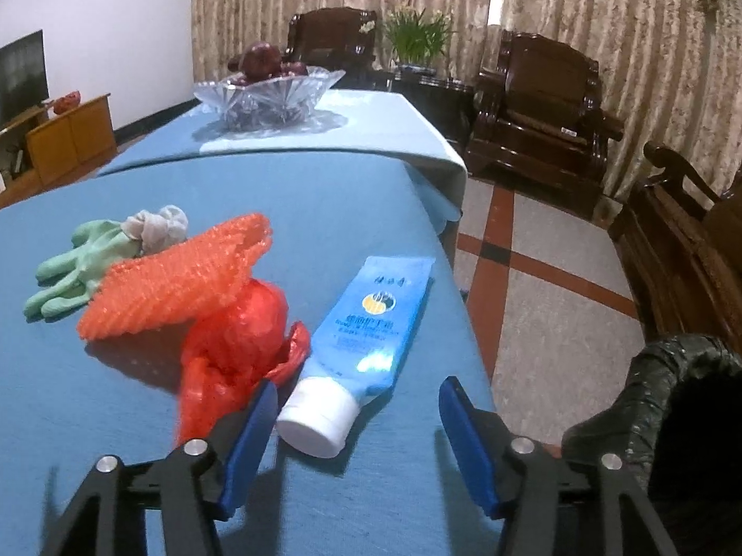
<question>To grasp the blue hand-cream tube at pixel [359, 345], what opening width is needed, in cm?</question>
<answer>4.4 centimeters</answer>
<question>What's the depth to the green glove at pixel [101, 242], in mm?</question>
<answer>185 millimeters</answer>
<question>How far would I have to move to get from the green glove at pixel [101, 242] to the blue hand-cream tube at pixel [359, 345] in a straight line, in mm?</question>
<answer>207 millimeters</answer>
